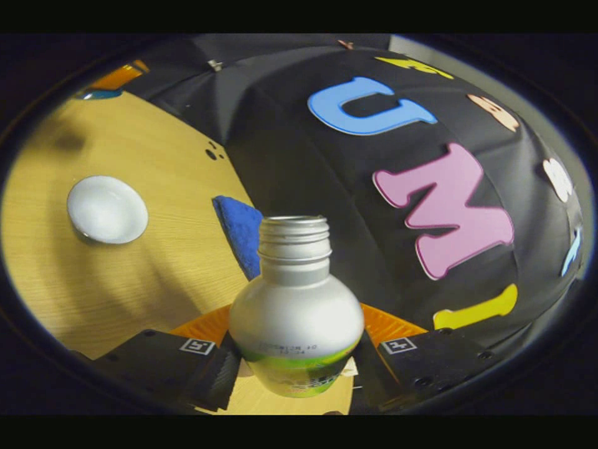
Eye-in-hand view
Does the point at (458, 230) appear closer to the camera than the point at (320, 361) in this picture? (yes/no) No
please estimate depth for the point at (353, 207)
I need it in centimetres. Roughly 55.2 cm
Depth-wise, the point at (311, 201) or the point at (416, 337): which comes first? The point at (416, 337)
